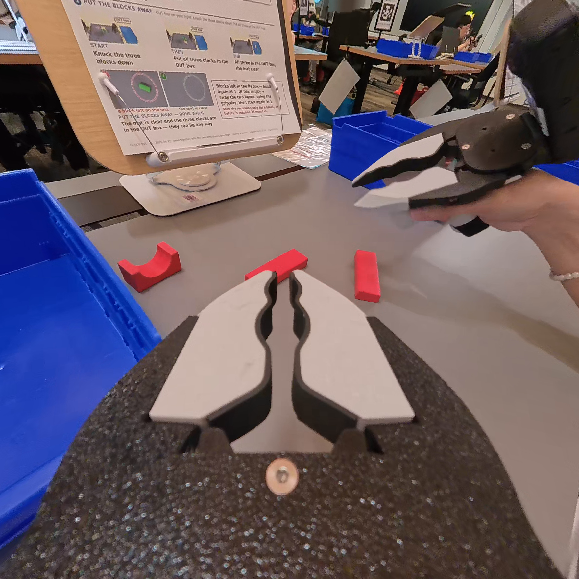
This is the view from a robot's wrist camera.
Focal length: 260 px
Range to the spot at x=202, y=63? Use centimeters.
About 35.4 centimeters from the camera.
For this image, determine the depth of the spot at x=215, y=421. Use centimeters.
Maybe 6.2 centimeters.
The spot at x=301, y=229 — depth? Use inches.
It's 17.7 inches away.
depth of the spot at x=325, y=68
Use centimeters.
Estimated at 350.4 centimeters.
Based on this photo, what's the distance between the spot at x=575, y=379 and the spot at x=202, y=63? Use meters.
roughly 0.593 meters
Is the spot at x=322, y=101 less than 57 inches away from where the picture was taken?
Nope.
